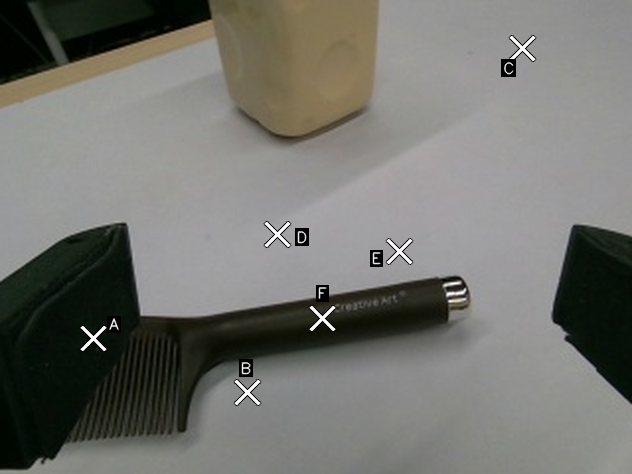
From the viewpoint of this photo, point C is 35.0 cm away.
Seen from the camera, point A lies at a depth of 7.7 cm.
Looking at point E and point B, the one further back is point E.
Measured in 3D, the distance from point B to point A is 9.6 cm.
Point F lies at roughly 16.6 cm from the camera.
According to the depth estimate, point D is 21.9 cm from the camera.
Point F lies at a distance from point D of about 6.7 cm.
